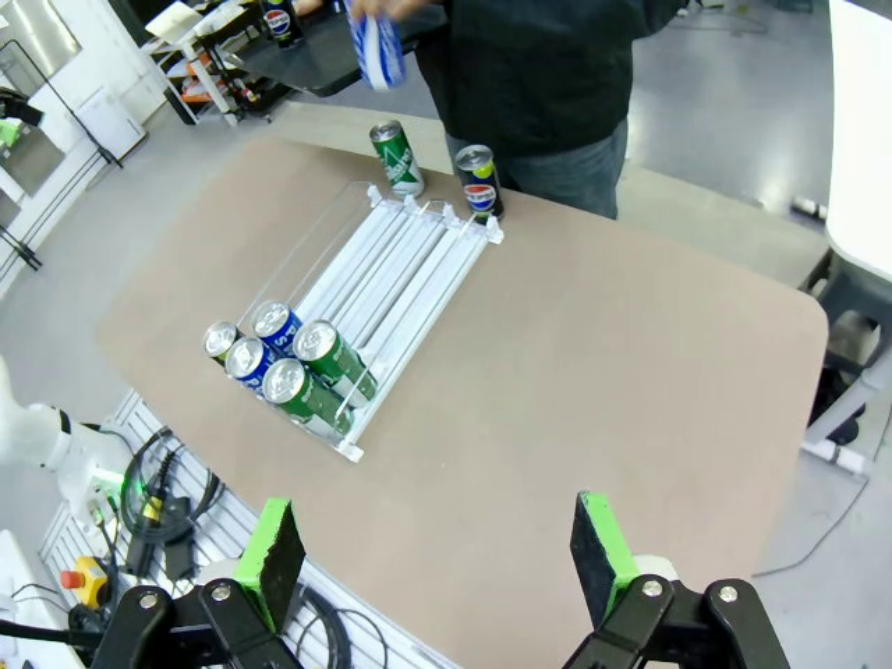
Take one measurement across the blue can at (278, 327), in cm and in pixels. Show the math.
Real size ~ 4.6 cm
Edges: (265, 341), (294, 312)
Size in pixels = sqrt((294 - 265)**2 + (341 - 312)**2) = 41 px
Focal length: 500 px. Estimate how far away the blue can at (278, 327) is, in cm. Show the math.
Depth = focal length * real size / size in pixels = 500 * 4.6 / 41 = 56.1 cm
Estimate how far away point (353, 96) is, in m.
2.66
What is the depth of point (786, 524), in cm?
118.2
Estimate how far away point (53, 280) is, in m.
2.77
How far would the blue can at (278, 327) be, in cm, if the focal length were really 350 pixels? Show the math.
Depth = focal length * real size / size in pixels = 350 * 4.6 / 41 = 39.3 cm
